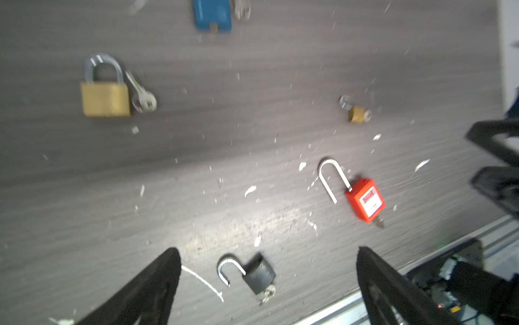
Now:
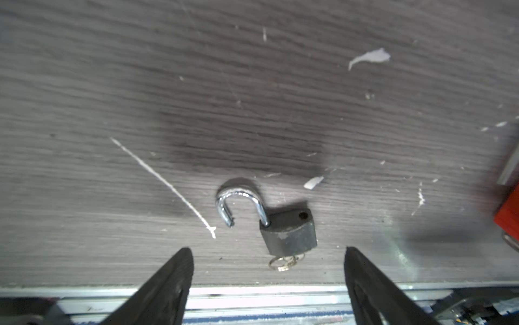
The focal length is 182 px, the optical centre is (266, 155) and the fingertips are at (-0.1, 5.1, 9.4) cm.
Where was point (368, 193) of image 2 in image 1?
[285, 234]
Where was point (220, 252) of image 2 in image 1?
[230, 312]
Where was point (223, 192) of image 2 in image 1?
[219, 266]
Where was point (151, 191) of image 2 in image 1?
[186, 282]
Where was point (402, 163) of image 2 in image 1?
[289, 214]
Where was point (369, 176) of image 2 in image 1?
[280, 227]
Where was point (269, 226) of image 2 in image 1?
[246, 274]
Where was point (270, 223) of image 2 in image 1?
[247, 272]
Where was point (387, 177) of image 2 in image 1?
[288, 223]
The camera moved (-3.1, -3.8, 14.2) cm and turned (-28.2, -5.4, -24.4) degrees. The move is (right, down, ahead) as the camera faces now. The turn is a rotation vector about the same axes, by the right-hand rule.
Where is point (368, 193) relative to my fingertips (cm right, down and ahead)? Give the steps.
In image 1: (285, 234)
Lens distortion: small
Without the rotation = (285, 234) rotated by (28.2, 5.4, 24.4) degrees = (286, 147)
Disparity in x = 286 - 368 = -82 px
Pixels from centre = 286 - 266 = 20 px
Depth = (focal length · move right - pixels from centre · move ahead) / disparity = (182 · (-3.1) - 20 · 14.2) / (-82) = (-564.2 - 284) / (-82) = -848.2 / (-82) = 10.3 cm
Right of the camera ≈ 5.8 cm
Down from the camera ≈ 2.0 cm
From the fingertips = (right, down, depth) - fingertips = (5.8, 2.0, 10.3) - (-0.1, 5.1, 9.4) = (5.9, -3.1, 0.9) cm
Would closing now pinch that exact spot? no
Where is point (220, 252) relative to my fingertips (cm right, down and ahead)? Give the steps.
In image 1: (230, 312)
Lens distortion: small
Without the rotation = (230, 312) rotated by (28.2, 5.4, 24.4) degrees = (222, 178)
Disparity in y = 178 - 252 = -74 px
Pixels from centre = 178 - 155 = 23 px
Depth = (focal length · move down - pixels from centre · move ahead) / disparity = (182 · (-3.8) - 23 · 14.2) / (-74) = (-691.6 - 326.6) / (-74) = -1018.2 / (-74) = 13.8 cm
Right of the camera ≈ -3.5 cm
Down from the camera ≈ 6.9 cm
From the fingertips = (right, down, depth) - fingertips = (-3.5, 6.9, 13.8) - (-0.1, 5.1, 9.4) = (-3.4, 1.8, 4.4) cm
Would closing now pinch that exact spot? no
